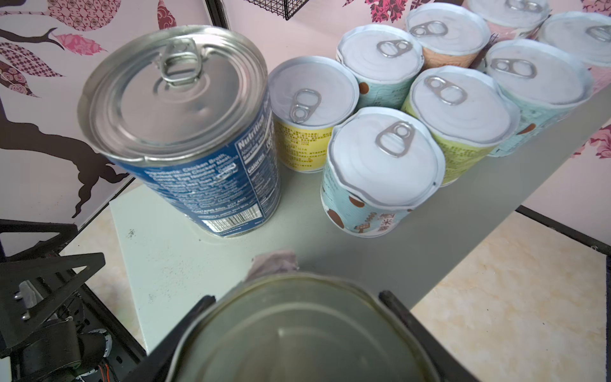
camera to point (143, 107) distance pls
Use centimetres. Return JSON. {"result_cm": 9.8}
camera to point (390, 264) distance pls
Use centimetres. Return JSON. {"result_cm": 16.9}
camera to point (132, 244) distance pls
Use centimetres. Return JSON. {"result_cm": 18.0}
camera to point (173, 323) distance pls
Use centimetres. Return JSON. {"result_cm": 15.5}
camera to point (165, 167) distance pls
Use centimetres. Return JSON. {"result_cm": 8.5}
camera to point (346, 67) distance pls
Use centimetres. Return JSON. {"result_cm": 17.6}
